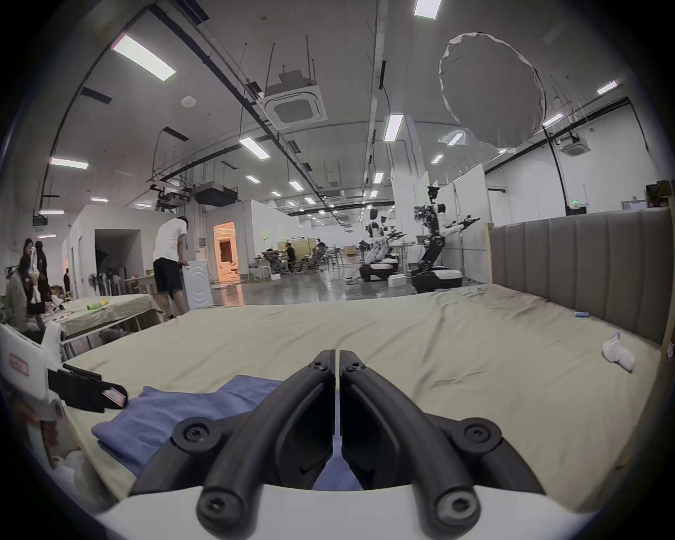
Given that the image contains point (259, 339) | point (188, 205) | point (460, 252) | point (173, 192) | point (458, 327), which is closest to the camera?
point (458, 327)

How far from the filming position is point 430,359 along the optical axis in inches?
16.60

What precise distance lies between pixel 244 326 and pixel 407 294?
8.438 feet

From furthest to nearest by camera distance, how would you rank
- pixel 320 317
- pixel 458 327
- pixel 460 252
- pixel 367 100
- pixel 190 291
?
pixel 367 100, pixel 460 252, pixel 190 291, pixel 320 317, pixel 458 327

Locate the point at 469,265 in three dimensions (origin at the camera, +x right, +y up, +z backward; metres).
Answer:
(2.260, 0.079, -2.944)

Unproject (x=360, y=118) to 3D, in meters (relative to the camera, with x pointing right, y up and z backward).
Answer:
(0.807, 5.305, -5.633)

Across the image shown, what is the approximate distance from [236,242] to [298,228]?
2.769 m

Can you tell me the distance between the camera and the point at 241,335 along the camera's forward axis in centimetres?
68.2

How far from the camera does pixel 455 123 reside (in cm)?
548.6

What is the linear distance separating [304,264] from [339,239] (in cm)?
192.3

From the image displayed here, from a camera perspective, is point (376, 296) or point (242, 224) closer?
point (376, 296)

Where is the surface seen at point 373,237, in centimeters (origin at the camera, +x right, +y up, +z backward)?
(76.0, 69.5, -416.0)

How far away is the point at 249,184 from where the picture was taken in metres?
8.298

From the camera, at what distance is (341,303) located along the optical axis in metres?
1.063

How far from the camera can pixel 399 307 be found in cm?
88.7

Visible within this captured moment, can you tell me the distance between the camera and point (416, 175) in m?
5.759

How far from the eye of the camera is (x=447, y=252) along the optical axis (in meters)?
3.788

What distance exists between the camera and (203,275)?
8.794ft

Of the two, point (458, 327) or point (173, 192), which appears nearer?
point (458, 327)

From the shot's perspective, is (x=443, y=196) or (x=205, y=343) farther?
(x=443, y=196)

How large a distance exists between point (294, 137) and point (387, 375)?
27.714 ft

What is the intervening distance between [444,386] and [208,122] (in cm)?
759.8

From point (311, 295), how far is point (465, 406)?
3.442 metres
